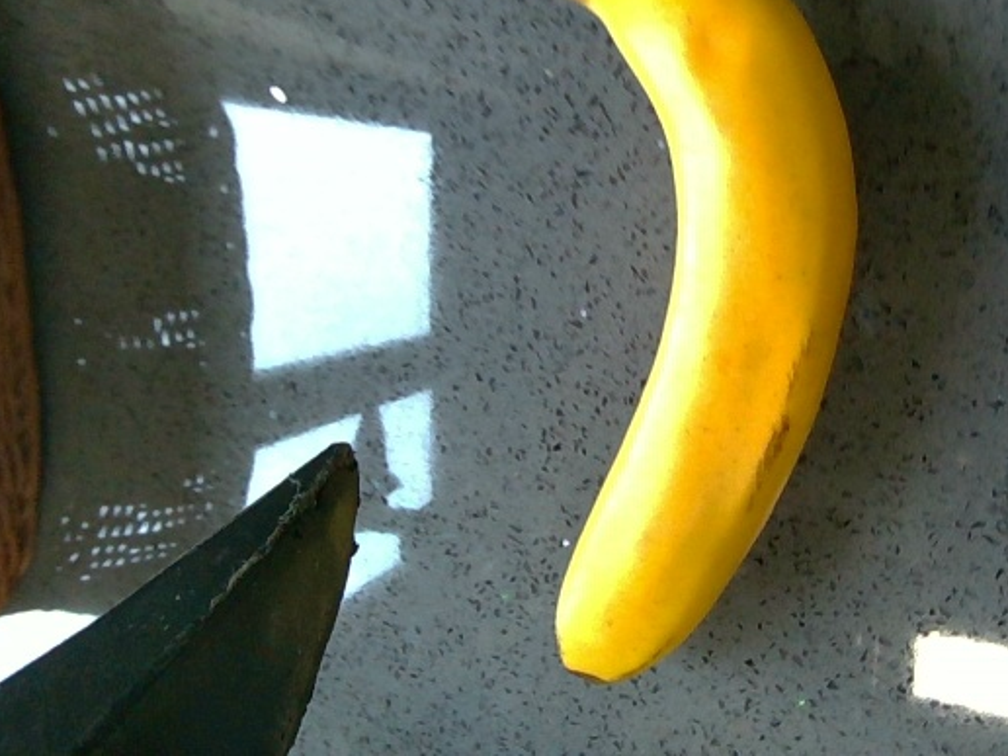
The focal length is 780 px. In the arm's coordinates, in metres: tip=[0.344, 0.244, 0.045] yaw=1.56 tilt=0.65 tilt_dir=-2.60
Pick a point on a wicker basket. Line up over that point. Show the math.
Wicker basket: pixel (16, 393)
Spot straight below the gripper: (771, 411)
Offset right in the image ≈ -0.285 m
Offset up in the image ≈ -0.015 m (measured parallel to the ground, though from here the point appears above the landing spot)
Image right, in the arm's axes = (cos(yaw), sin(yaw)) = (cos(1.56), sin(1.56)) = (0.011, 1.000)
Image up, in the arm's axes = (-sin(yaw), cos(yaw)) = (-1.000, 0.011)
Move = offset right × image right + offset up × image up = -0.285 × (0.011, 1.000) + (-0.015) × (-1.000, 0.011) = (0.012, -0.285) m
Goal = tip + move = (0.344, 0.244) + (0.012, -0.285) = (0.356, -0.041) m
Length of the move = √(0.012² + (-0.285)²) = 0.285 m
Already lined up (within 0.02 m)? 0.285 ≥ 0.02, so no
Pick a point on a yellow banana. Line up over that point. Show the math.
Yellow banana: pixel (723, 53)
Spot straight below the gripper: (771, 411)
Offset right in the image ≈ -0.009 m
Offset up in the image ≈ 0.073 m
Image right, in the arm's axes = (cos(yaw), sin(yaw)) = (cos(1.56), sin(1.56)) = (0.011, 1.000)
Image up, in the arm's axes = (-sin(yaw), cos(yaw)) = (-1.000, 0.011)
Move = offset right × image right + offset up × image up = -0.009 × (0.011, 1.000) + 0.073 × (-1.000, 0.011) = (-0.073, -0.008) m
Goal = tip + move = (0.344, 0.244) + (-0.073, -0.008) = (0.271, 0.236) m
Length of the move = √((-0.073)² + (-0.008)²) = 0.073 m
Already lined up (within 0.02 m)? 0.073 ≥ 0.02, so no
